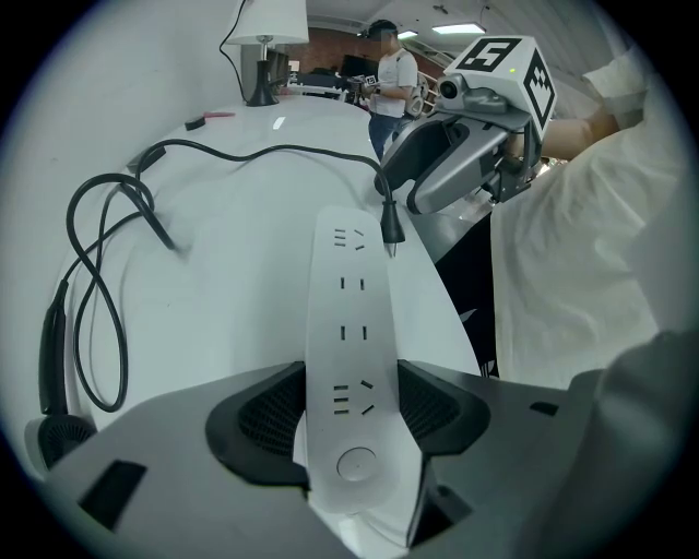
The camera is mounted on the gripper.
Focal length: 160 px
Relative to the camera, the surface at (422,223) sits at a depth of 147.8 centimetres.
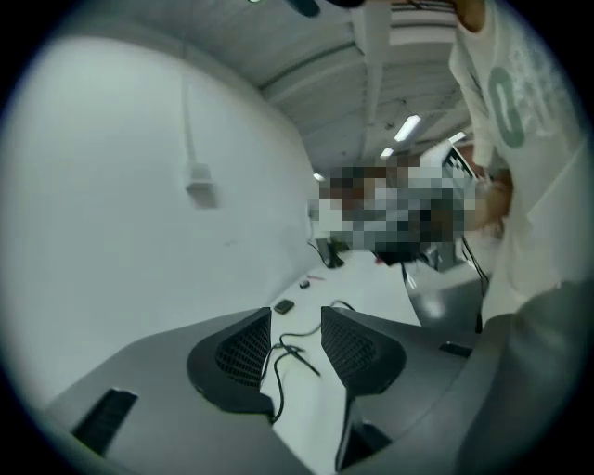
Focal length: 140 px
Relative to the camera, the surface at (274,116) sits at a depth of 121.0 centimetres.
